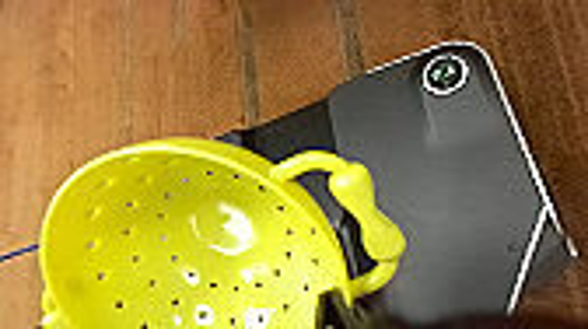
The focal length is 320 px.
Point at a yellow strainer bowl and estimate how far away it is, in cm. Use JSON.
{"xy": [190, 243], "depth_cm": 16.5}
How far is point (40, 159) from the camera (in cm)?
161.8
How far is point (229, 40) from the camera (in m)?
1.00
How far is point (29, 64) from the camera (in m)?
1.74
